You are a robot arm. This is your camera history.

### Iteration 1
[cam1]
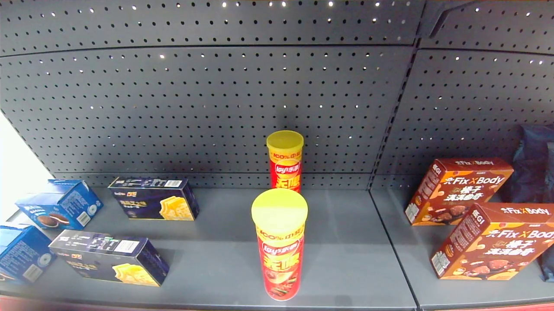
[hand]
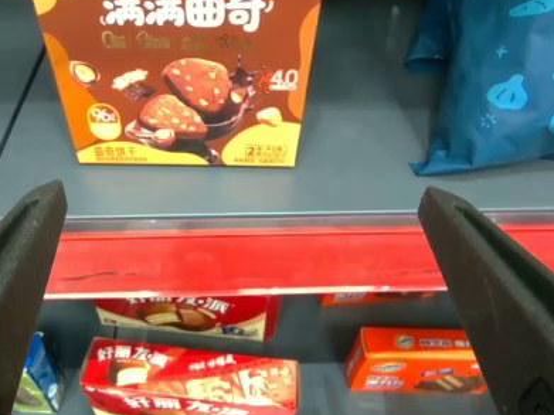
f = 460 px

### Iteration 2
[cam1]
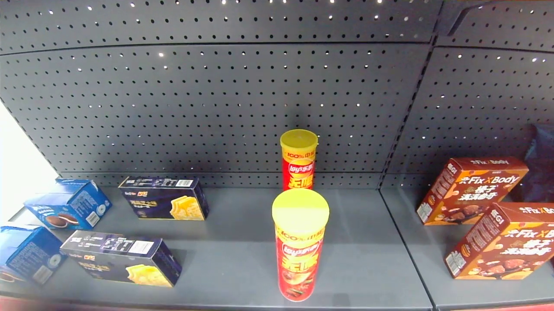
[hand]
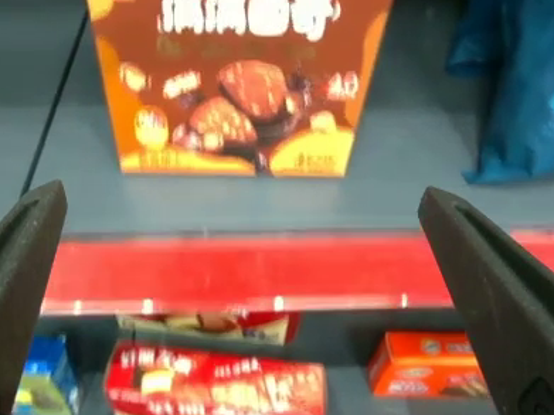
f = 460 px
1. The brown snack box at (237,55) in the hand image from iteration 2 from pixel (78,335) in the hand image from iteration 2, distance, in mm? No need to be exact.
517
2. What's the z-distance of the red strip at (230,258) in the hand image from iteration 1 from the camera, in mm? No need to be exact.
258
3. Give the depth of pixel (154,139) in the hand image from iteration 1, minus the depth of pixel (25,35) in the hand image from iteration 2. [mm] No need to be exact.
-102
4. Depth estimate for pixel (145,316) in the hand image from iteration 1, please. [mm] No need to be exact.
609
